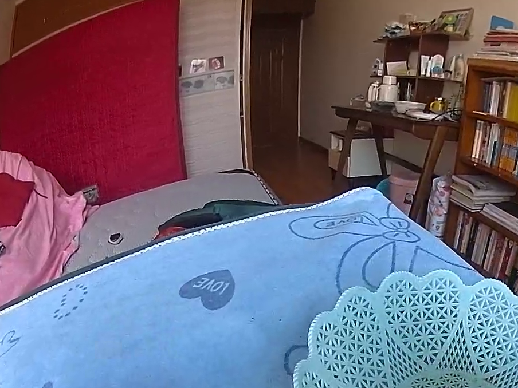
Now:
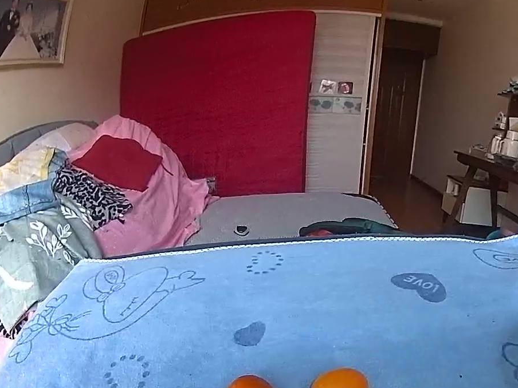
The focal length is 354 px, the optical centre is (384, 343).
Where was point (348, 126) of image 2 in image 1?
[222, 102]
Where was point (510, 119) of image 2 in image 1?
[387, 64]
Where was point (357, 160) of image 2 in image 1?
[236, 134]
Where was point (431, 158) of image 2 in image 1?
[317, 117]
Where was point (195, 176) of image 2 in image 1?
[74, 189]
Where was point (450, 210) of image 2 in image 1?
[336, 166]
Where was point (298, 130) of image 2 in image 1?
[170, 117]
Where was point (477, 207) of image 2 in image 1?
[363, 158]
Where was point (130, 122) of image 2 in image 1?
[1, 154]
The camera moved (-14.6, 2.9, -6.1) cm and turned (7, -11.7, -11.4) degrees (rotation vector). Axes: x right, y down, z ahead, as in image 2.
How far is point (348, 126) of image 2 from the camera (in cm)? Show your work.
In image 1: (222, 102)
Lens distortion: too large to triangulate
Depth by eye ≈ 286.8 cm
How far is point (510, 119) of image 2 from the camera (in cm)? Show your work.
In image 1: (387, 64)
Lens distortion: too large to triangulate
Depth by eye ≈ 218.0 cm
